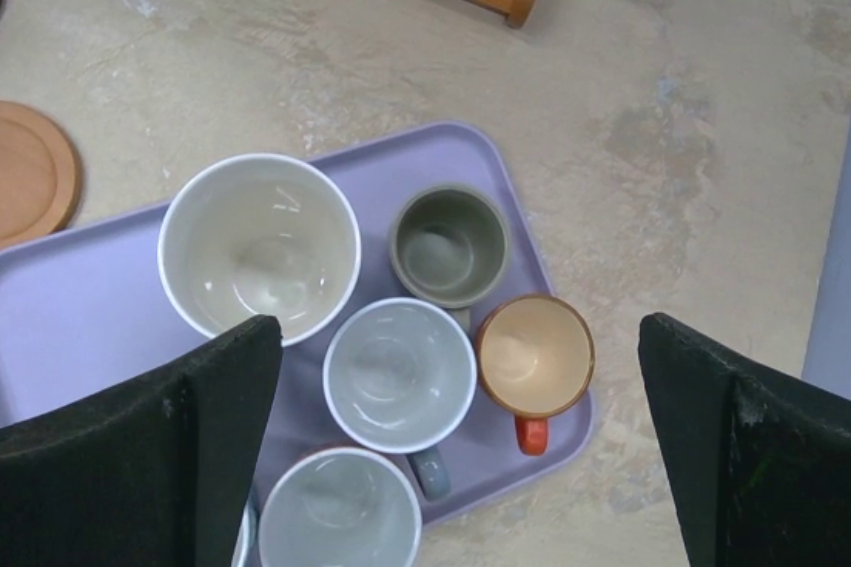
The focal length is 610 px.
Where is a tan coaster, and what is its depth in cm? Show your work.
Location: (19, 164)
Endpoints: (20, 105), (20, 241)
Apparent span = 241 - 105 = 136 px
True span: about 7.7 cm
Depth = focal length * true span / apparent span = 610 * 7.7 / 136 = 34.5 cm
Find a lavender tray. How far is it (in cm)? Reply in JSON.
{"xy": [40, 345], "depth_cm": 31.9}
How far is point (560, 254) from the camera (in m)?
0.39
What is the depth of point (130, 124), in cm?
34.9
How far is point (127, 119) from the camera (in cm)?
34.9
